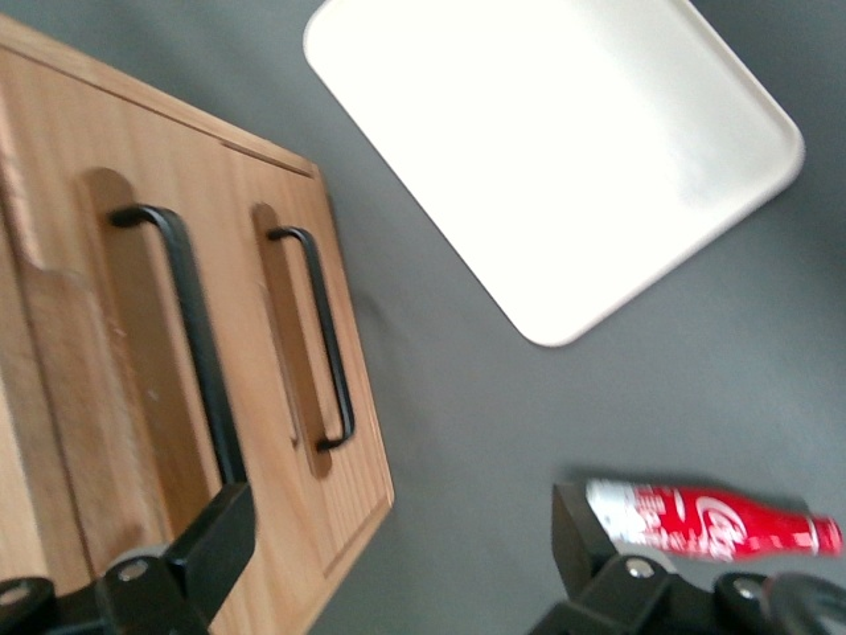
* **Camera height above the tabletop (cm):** 47.5
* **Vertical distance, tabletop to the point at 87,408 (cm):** 31.2
